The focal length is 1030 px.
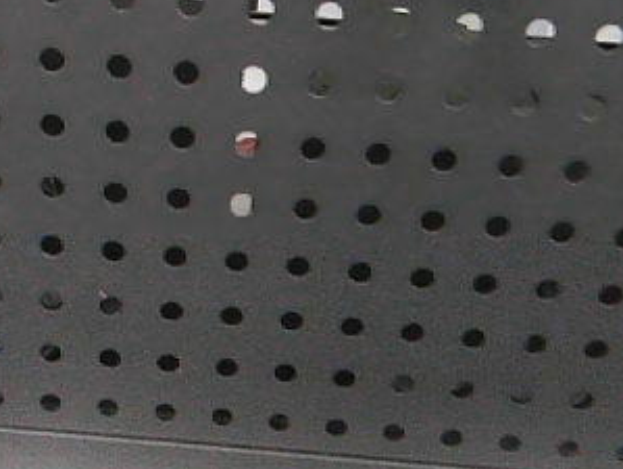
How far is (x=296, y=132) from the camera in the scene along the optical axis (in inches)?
10.05

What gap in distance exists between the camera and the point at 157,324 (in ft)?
0.895

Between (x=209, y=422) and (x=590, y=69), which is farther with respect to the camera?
(x=209, y=422)

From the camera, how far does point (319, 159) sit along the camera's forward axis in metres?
0.259

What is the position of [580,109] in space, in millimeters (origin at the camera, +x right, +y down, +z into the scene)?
(65, -30, 261)

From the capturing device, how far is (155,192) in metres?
0.259

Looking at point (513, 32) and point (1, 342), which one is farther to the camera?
point (1, 342)

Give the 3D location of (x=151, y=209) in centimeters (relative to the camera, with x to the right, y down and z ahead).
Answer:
(-4.1, -0.6, 26.0)

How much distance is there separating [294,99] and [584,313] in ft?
0.319

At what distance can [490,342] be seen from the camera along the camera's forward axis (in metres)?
0.282

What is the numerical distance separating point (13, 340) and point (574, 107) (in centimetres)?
15.6

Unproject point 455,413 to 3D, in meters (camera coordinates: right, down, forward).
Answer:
(0.040, 0.050, 0.288)

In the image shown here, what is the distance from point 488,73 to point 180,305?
9.9 cm

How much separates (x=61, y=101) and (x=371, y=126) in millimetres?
76

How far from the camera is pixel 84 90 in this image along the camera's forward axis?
0.248 m

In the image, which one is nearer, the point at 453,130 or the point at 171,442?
the point at 453,130

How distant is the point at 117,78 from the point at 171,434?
0.102m

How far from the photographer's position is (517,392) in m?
0.292

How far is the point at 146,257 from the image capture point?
26.5 cm

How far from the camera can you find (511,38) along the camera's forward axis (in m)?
0.253
